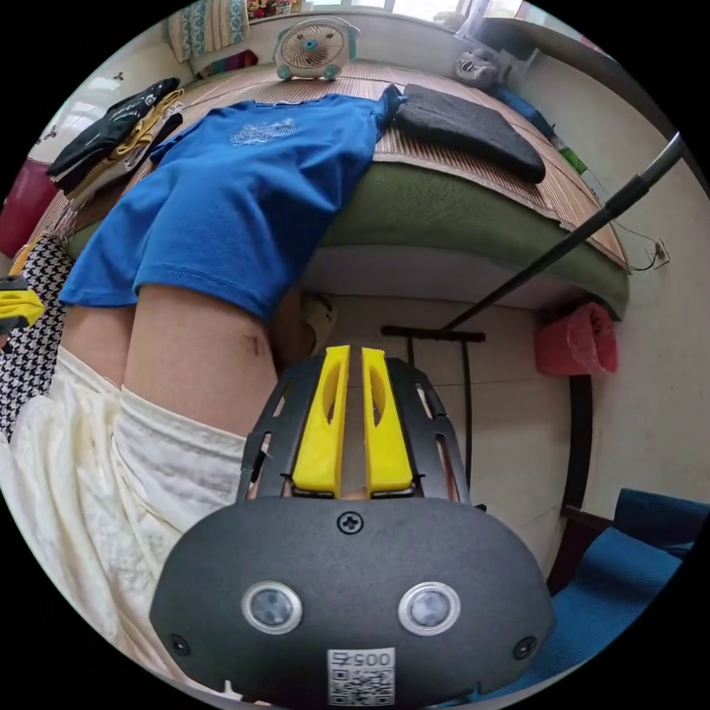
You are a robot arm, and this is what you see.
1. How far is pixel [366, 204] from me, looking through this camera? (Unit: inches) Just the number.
14.6
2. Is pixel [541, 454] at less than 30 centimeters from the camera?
nope
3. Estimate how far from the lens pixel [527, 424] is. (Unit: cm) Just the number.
85.6
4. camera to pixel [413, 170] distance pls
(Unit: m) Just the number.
0.324
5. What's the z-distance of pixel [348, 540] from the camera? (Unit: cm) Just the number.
4.0
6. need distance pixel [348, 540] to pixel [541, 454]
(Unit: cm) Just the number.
137.5
